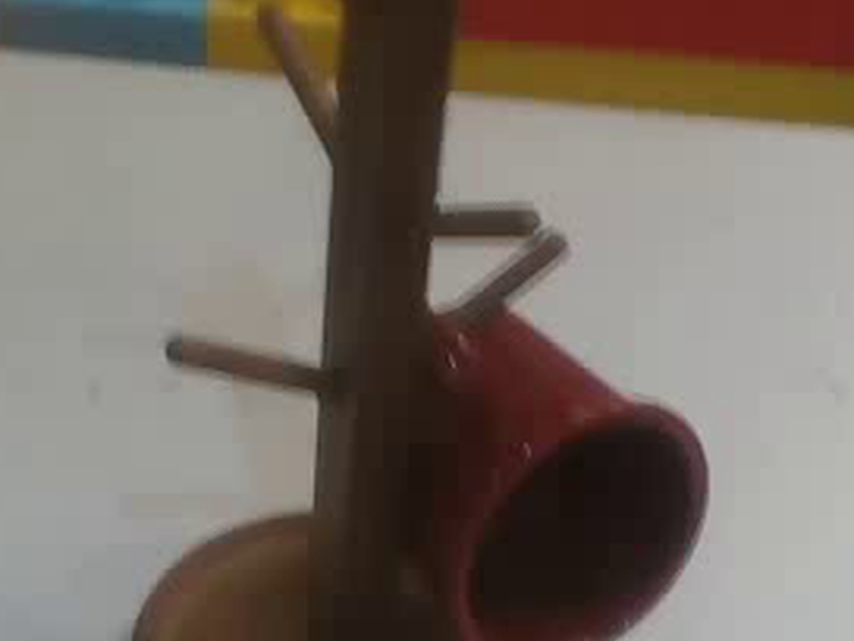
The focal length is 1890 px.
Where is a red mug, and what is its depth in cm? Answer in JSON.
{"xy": [551, 557], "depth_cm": 65.4}
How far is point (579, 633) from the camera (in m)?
0.637
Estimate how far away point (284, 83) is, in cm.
98.6
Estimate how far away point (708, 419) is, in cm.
79.9
